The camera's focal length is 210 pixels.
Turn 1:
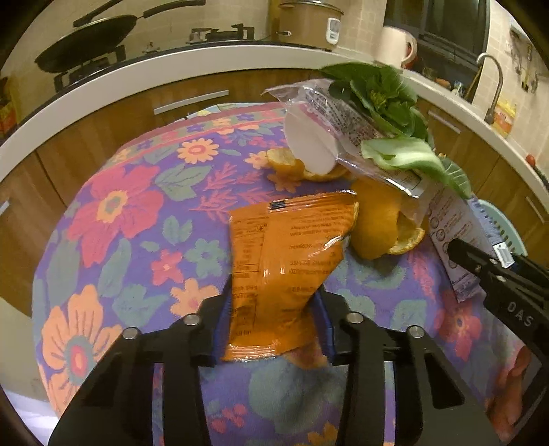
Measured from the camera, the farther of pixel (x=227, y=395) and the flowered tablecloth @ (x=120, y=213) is the flowered tablecloth @ (x=120, y=213).
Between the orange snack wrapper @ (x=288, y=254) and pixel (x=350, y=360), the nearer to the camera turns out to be pixel (x=350, y=360).
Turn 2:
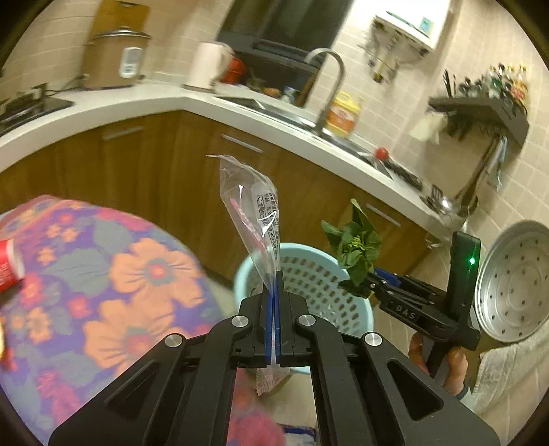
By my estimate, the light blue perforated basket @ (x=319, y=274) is 46 cm from the camera.
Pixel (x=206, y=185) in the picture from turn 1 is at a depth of 19 cm.
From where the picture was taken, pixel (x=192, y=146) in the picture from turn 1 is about 23 cm away.
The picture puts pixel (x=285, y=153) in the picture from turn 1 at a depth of 19 cm.
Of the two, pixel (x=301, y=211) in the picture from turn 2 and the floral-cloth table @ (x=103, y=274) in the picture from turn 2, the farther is pixel (x=301, y=211) in the picture from turn 2.
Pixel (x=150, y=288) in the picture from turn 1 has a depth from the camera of 12 cm.
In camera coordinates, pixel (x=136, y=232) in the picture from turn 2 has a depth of 24 cm.
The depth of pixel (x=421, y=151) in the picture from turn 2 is 79 cm.
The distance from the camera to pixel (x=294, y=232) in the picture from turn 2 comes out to 74 cm.
